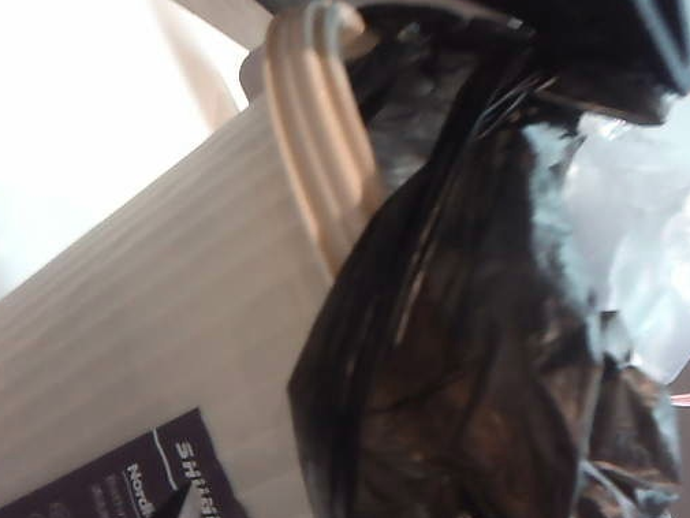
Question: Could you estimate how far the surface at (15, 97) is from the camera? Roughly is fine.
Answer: 0.47 metres

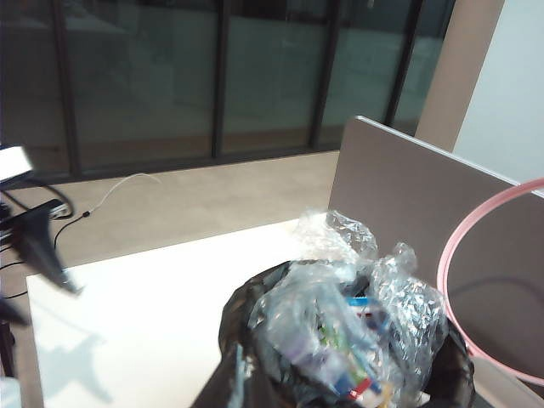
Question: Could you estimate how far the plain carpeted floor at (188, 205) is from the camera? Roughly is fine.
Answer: 2.62 metres

